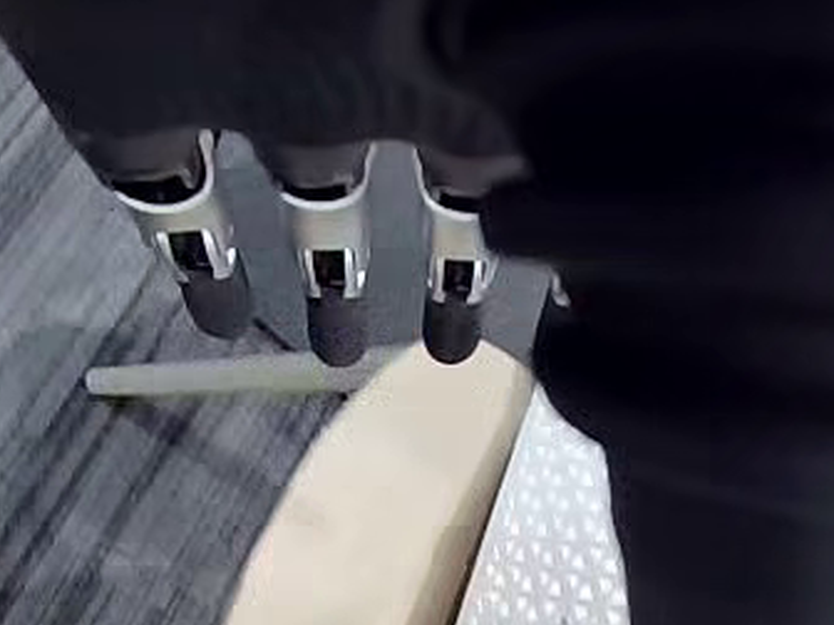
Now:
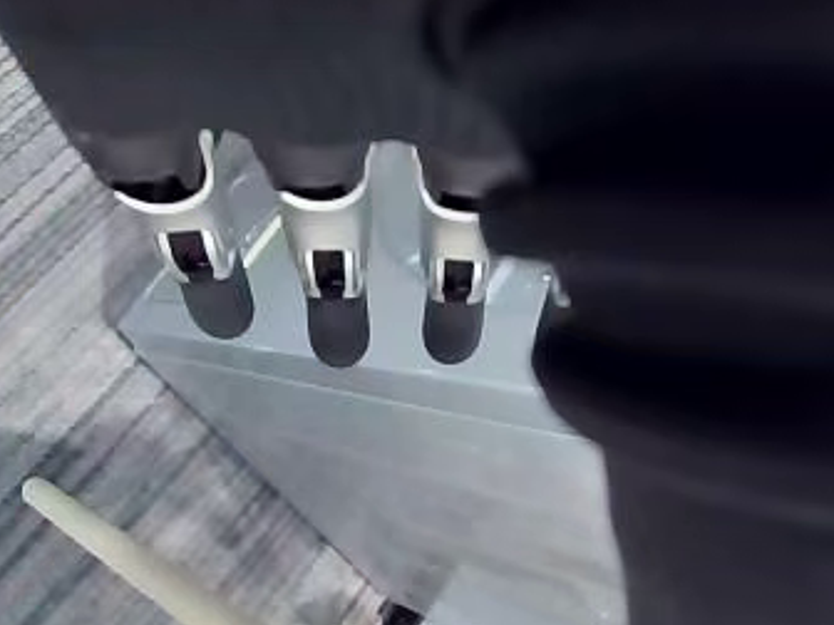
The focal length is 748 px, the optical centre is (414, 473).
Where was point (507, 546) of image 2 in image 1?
hidden
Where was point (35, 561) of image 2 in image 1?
[112, 455]
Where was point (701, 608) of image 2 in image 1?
on the gripper
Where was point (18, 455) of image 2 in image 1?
[76, 346]
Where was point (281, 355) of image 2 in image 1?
hidden
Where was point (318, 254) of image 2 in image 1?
on the gripper
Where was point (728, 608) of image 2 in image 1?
on the gripper
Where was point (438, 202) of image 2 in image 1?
on the gripper
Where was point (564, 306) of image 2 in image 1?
on the gripper
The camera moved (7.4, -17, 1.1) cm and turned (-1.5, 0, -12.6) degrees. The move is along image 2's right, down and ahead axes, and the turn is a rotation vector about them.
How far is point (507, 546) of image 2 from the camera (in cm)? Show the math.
Match in image 1: hidden, so can't triangulate
Depth by eye ≈ 58.2 cm
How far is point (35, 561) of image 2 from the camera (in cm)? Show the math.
Match in image 1: (112, 455)
Lens distortion: small
With the camera's turn undone = (112, 455) rotated by (1.5, 0, 12.6) degrees = (125, 370)
Parallax in y = 370 − 561 = -191 px
Pixels from centre = 370 − 473 = -103 px
Depth = (focal length × move down − pixels from centre × move ahead) ÷ parallax = (748 × (-17) − (-103) × 1.1) ÷ (-191) = (-12716 − (-113.3)) ÷ (-191) = -12602.7 ÷ (-191) = 66.0 cm
